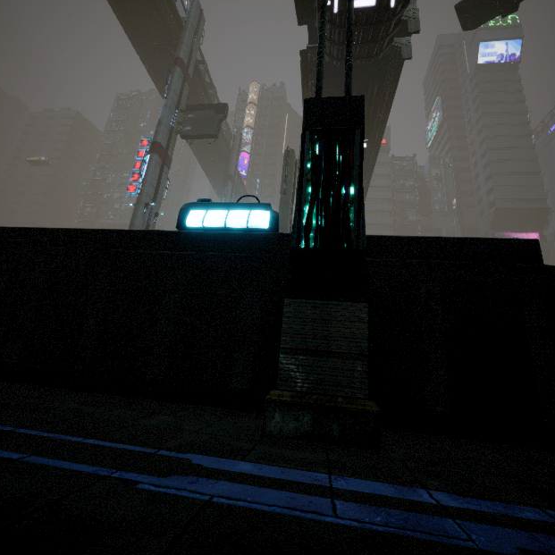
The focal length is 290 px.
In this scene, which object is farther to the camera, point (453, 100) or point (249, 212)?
point (453, 100)

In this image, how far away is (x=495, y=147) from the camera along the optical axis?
58.6m

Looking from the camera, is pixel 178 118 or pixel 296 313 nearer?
pixel 296 313

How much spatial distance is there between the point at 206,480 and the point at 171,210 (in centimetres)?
8033

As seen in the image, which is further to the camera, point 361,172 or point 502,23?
point 502,23

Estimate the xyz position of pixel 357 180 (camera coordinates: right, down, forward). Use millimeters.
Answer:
(747, -900, 2672)

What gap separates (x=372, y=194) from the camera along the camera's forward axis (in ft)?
198

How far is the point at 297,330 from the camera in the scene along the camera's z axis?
218cm

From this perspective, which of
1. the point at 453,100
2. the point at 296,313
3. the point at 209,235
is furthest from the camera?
the point at 453,100

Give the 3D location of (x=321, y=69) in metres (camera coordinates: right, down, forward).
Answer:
(0.49, -2.32, 3.19)

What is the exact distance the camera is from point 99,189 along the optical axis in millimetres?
73380

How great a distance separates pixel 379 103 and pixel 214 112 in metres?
13.4

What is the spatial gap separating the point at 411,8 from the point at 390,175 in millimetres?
51494

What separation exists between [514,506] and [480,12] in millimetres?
26119

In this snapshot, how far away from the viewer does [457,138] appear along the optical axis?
67.7 metres

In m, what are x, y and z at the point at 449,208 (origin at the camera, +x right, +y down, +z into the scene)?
(36.21, -14.49, 60.46)

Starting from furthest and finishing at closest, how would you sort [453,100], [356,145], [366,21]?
[453,100]
[366,21]
[356,145]

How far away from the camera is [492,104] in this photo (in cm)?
6195

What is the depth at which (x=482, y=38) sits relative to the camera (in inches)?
2513

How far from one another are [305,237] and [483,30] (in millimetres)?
94405

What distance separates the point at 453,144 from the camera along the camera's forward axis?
219ft

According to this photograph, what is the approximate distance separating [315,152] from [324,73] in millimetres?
17493

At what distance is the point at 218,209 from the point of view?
3.69m
